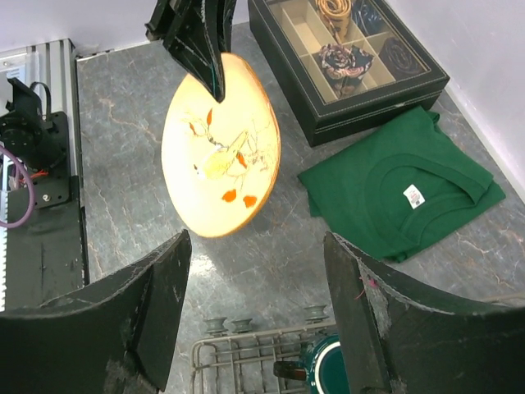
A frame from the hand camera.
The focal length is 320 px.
1. Choose left or right: where is the gripper relative to the dish rack at [232, 363] in the picture?
[a] left
[b] right
b
2. The speckled cream plate at [221, 148] stays where it is. Does the dish rack at [232, 363] need to move up or down in the image to get there?
[a] up
[b] down
a
3. Which direction, right or left, takes the gripper closer to the speckled cream plate at [221, 148]?
[a] right
[b] left
b
